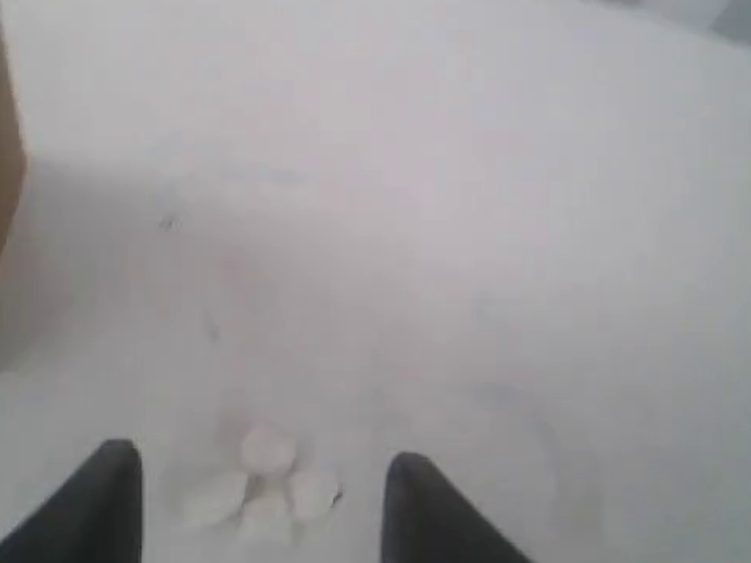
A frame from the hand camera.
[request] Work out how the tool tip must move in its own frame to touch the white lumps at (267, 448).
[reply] 0.3 centimetres right, 12.6 centimetres down, 22.2 centimetres forward.
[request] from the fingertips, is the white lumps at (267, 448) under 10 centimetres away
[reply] No.
